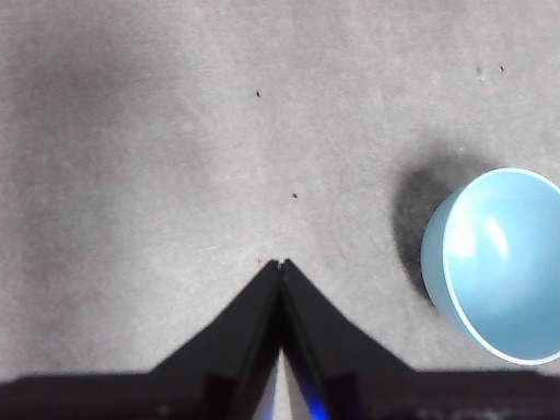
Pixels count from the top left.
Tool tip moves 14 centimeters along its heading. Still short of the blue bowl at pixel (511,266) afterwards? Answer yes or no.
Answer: yes
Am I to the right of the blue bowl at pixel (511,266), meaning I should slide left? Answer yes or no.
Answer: no
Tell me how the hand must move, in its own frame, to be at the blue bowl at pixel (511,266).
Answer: right: 16.8 centimeters, down: 11.8 centimeters, forward: 21.3 centimeters
